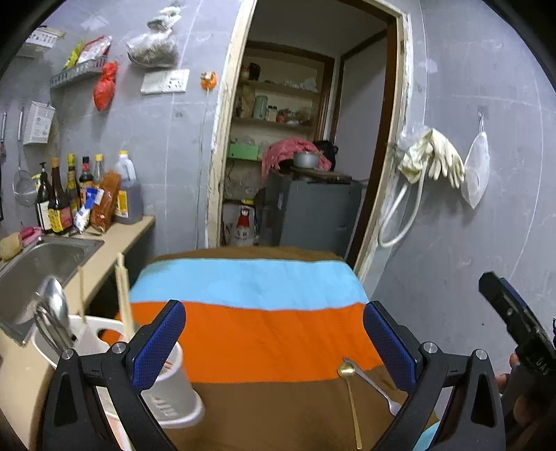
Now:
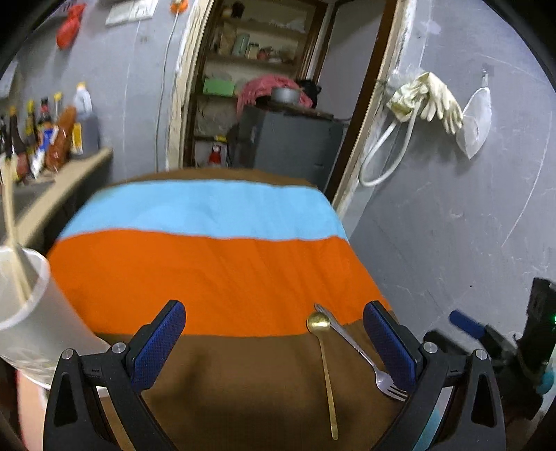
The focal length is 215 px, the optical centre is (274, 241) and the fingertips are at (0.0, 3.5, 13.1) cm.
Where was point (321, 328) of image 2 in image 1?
[348, 374]
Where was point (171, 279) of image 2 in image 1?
[232, 343]
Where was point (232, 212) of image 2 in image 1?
[276, 288]
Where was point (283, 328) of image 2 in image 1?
[320, 375]
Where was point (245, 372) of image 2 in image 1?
[294, 406]
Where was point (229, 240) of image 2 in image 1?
[276, 312]
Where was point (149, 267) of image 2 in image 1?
[215, 333]
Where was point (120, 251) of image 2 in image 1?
[189, 320]
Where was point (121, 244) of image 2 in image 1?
[188, 314]
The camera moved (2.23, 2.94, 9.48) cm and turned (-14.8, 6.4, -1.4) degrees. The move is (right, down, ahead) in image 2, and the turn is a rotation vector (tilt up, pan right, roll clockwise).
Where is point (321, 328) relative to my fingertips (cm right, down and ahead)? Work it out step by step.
In image 1: (348, 374)
Lens distortion: too large to triangulate
Depth by eye ≈ 22.3 cm
Right of the camera ≈ 5.2 cm
Down from the camera ≈ 9.8 cm
Offset = (right, down, depth) - fingertips = (5.2, 9.8, 22.3) - (0.0, 3.5, 13.1) = (5.2, 6.3, 9.2) cm
Between the fingers? no
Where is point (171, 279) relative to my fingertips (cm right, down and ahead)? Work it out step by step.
In image 1: (232, 343)
Lens distortion: too large to triangulate
Depth by eye ≈ 22.8 cm
Right of the camera ≈ -12.1 cm
Down from the camera ≈ 4.4 cm
Offset = (right, down, depth) - fingertips = (-12.1, 4.4, 22.8) - (0.0, 3.5, 13.1) = (-12.1, 0.9, 9.7) cm
Between the fingers? no
